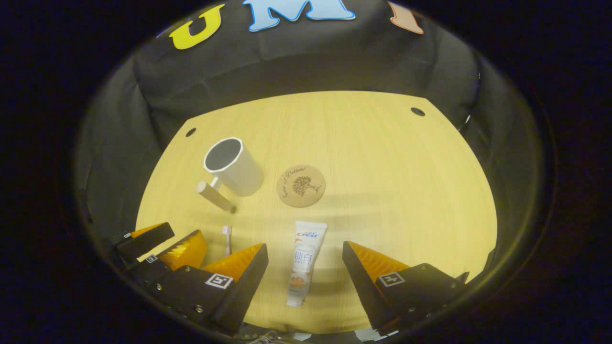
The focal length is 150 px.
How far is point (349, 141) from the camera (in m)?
0.362
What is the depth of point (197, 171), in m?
0.367
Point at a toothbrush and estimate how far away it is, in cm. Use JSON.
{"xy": [226, 231], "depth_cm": 25.6}
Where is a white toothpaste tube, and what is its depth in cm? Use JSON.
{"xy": [309, 230], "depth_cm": 24.4}
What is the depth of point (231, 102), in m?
0.575
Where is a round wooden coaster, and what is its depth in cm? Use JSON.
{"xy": [300, 185], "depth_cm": 30.4}
